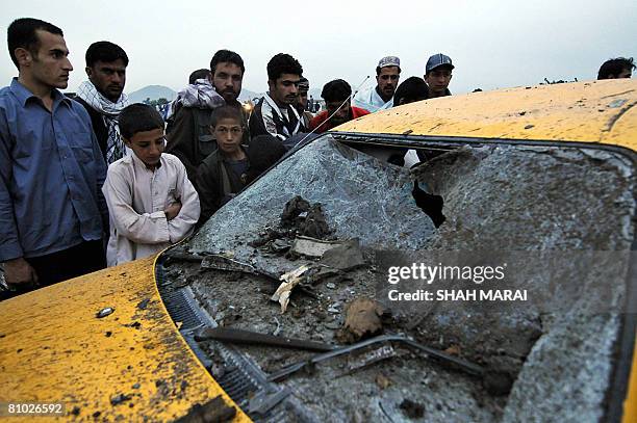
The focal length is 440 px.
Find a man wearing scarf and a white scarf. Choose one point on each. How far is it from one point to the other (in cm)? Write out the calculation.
Man wearing scarf: pixel (202, 108), depth: about 238.1 cm
White scarf: pixel (107, 117), depth: about 214.2 cm
Offset in the image plane: about 41.5 cm
Depth offset = 238.1 - 214.2 = 23.9 cm
Straight-line distance = sqrt(offset in the image plane^2 + depth offset^2) = sqrt(41.5^2 + 23.9^2) = 47.9 cm
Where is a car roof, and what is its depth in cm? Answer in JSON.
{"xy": [518, 114], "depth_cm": 115.5}
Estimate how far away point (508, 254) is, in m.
0.939
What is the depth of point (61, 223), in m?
1.703
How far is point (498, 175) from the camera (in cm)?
105.3
